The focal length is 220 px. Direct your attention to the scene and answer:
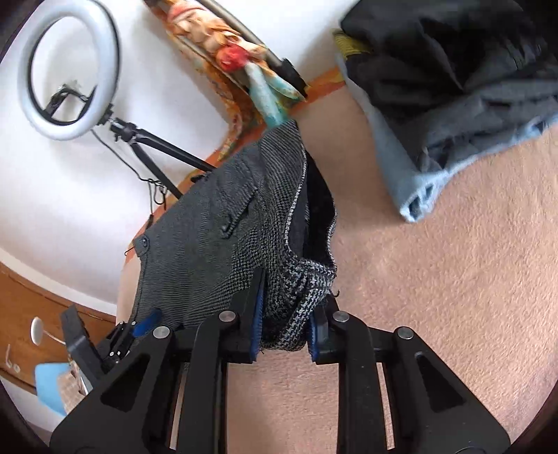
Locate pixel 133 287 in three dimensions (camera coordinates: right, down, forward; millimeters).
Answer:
(-360, 161, 424)

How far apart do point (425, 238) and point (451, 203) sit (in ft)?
0.114

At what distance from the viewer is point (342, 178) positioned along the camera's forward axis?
19.3 cm

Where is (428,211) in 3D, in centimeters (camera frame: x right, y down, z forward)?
(10.6, -0.7, 12.9)

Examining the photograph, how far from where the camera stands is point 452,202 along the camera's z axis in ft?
0.400

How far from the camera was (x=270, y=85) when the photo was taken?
23.2cm

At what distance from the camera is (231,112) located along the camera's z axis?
1.041 feet

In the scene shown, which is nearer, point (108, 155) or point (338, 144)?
point (338, 144)

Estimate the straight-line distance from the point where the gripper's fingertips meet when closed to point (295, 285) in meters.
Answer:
0.037

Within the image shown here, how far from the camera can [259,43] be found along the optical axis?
0.222 m

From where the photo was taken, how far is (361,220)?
16.5 cm

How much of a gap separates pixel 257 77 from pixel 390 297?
10.05 inches

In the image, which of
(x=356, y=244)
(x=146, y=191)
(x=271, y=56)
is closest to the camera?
(x=356, y=244)

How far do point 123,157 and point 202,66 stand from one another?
28.0 centimetres

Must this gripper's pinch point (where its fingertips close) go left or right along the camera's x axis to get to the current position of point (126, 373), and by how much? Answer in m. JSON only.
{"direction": "left", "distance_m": 0.052}

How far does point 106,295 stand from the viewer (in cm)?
112.3

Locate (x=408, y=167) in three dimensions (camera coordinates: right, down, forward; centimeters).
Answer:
(8.1, -3.4, 11.6)

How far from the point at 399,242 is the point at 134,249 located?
0.675 m

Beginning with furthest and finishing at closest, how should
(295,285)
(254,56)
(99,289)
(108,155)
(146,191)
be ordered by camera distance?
(99,289), (146,191), (108,155), (254,56), (295,285)

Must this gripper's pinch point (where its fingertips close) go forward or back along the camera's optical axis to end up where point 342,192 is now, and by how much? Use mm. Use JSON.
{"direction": "forward", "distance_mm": 58}

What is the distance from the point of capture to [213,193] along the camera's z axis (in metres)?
0.255

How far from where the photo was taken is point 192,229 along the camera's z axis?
10.46 inches

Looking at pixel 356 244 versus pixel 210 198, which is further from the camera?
pixel 210 198

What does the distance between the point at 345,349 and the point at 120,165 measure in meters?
0.529

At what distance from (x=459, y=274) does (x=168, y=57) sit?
1.446 feet

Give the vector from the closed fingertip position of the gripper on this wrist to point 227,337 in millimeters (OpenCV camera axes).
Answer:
(-20, 6, -59)

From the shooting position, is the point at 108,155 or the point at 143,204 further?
the point at 143,204
